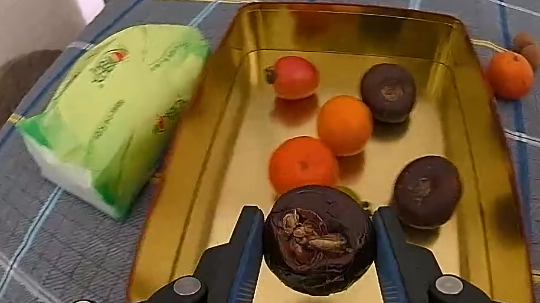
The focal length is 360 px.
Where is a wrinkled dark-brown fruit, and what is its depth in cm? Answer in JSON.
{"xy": [319, 240], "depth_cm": 10.3}
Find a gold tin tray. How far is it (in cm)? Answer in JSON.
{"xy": [234, 124], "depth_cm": 25.3}
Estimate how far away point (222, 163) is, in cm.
23.0
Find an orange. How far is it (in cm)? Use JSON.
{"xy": [345, 121], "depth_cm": 21.6}
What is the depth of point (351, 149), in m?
0.22
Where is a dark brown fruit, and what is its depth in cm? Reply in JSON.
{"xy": [388, 89], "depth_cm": 24.2}
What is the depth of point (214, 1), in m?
0.37
